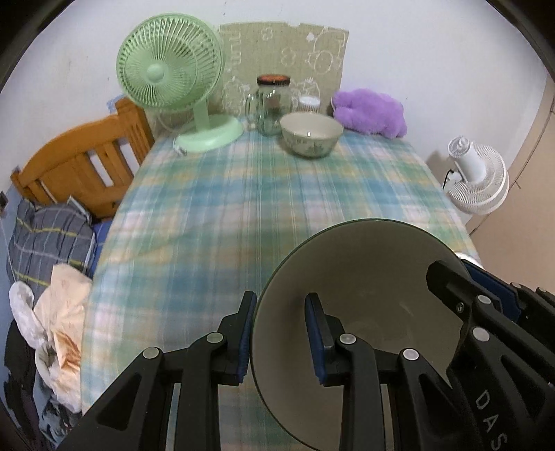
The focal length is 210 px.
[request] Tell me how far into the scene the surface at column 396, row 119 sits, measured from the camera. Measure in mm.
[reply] ~443 millimetres
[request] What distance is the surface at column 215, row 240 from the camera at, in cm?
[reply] ~29.1 centimetres
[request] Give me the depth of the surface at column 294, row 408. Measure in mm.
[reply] ~83 millimetres
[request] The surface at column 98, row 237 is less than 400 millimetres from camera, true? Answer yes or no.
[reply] No
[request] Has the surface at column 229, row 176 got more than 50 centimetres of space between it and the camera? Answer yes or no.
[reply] No
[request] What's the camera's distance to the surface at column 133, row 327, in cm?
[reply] ~21.4 centimetres
